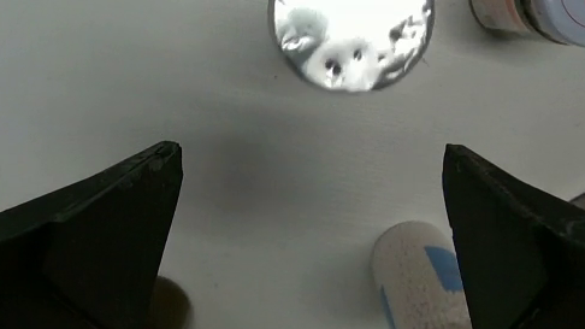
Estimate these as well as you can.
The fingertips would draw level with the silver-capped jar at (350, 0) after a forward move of 5 centimeters.
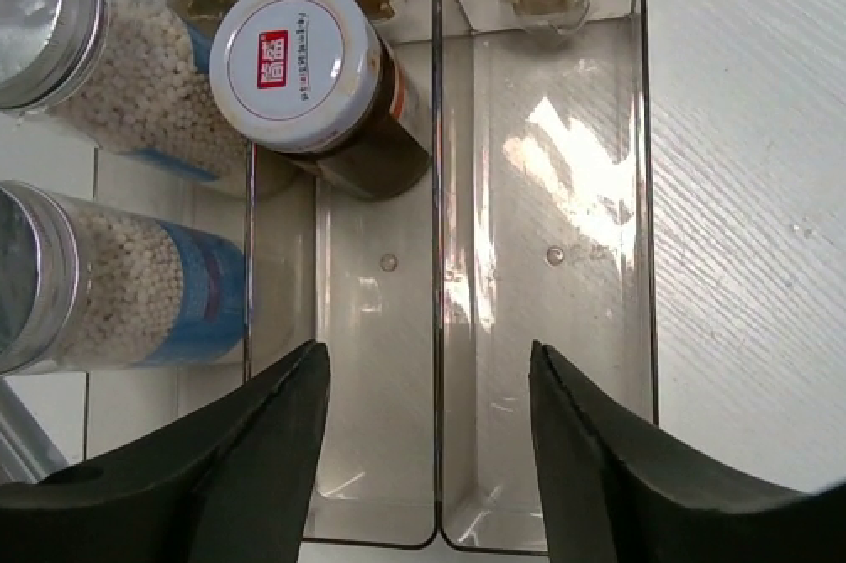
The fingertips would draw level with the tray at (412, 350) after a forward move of 9 centimeters.
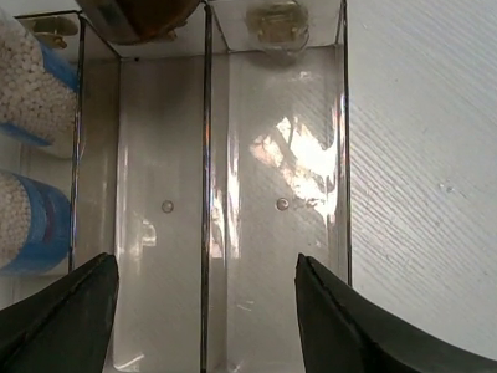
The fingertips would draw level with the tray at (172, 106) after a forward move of 20 centimeters.
